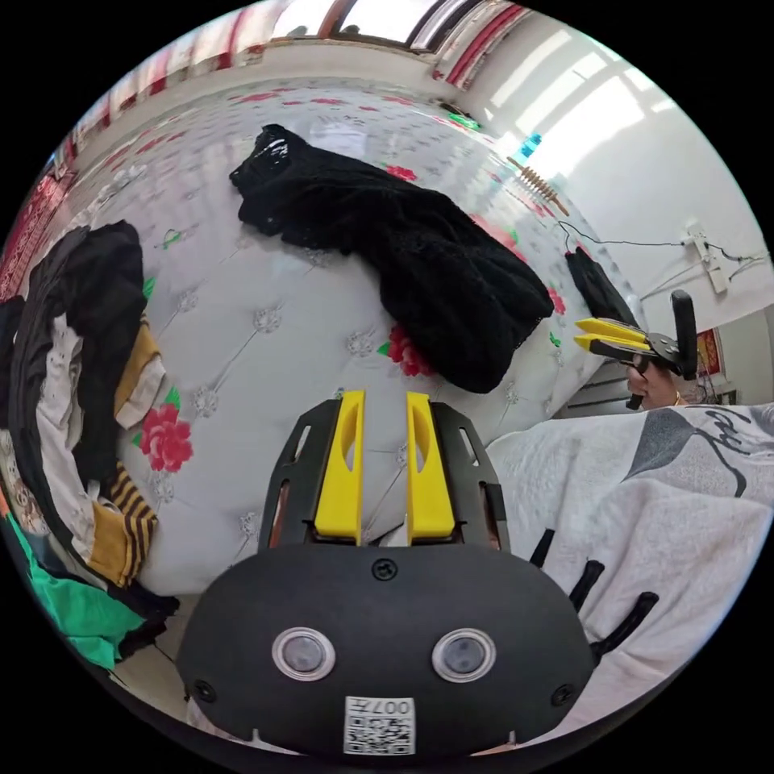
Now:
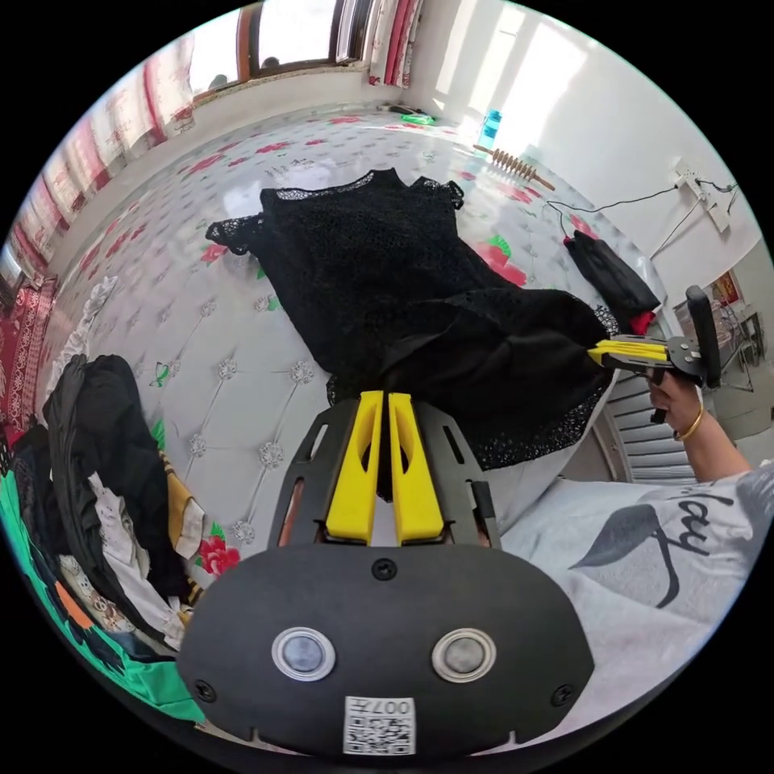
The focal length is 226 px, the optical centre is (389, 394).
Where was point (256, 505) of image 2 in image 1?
[232, 370]
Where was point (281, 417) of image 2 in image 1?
[290, 289]
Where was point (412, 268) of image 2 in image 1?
[438, 216]
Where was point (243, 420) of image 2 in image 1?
[248, 285]
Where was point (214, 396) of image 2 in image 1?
[223, 260]
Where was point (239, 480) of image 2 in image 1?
[221, 340]
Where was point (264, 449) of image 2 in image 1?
[261, 314]
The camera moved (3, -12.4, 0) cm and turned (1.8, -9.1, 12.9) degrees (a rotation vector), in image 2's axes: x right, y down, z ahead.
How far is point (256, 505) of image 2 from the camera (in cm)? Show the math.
Match in image 1: (232, 370)
Lens distortion: too large to triangulate
Depth ≈ 23.7 cm
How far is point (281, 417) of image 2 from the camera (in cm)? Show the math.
Match in image 1: (290, 289)
Lens distortion: too large to triangulate
Depth ≈ 26.9 cm
